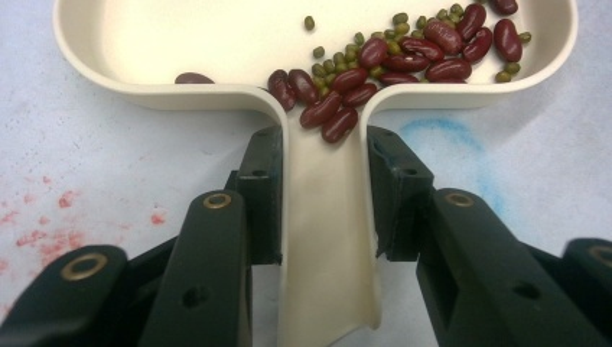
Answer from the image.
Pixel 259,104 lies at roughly 0.095 metres from the camera.
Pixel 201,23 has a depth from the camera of 0.116 metres.
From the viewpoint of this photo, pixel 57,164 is 0.112 metres away.
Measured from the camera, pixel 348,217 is 0.098 metres away.
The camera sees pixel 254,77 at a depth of 0.111 metres.
